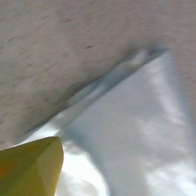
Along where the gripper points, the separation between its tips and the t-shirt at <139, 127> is 121 millimeters.
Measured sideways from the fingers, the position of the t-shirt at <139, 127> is 9 millimeters to the right.
